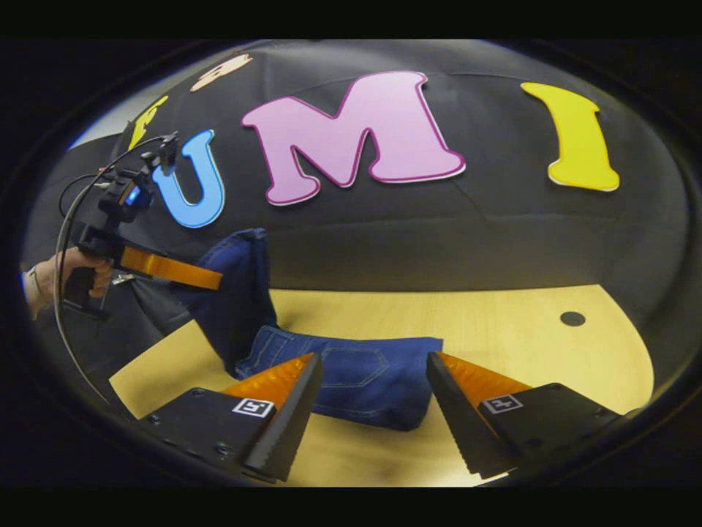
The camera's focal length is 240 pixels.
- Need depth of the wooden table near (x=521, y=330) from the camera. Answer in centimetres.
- Roughly 31.0 centimetres
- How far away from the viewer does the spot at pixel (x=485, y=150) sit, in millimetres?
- Roughly 282 millimetres
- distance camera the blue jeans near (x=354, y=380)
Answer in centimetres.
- Roughly 30.3 centimetres
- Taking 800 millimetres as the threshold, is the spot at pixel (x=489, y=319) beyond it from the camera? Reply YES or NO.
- NO
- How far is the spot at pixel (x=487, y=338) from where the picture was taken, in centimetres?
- Roughly 32.8 centimetres
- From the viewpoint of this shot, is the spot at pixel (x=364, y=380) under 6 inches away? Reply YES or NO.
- NO
